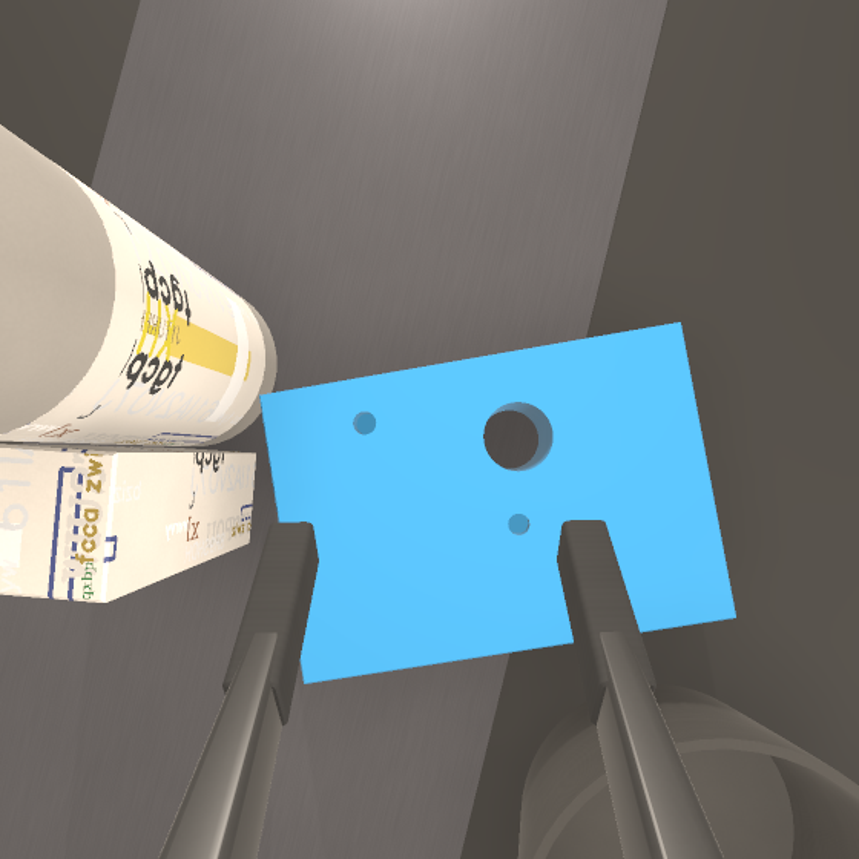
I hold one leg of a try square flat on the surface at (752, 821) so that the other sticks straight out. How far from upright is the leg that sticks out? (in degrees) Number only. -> 0
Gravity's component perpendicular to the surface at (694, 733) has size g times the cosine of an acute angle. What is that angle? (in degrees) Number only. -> 85
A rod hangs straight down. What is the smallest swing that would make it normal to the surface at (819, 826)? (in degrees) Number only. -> 83
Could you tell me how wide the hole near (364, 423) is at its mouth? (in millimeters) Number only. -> 8
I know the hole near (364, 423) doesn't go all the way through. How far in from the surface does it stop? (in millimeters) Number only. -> 8
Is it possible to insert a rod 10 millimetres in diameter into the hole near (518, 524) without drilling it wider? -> no
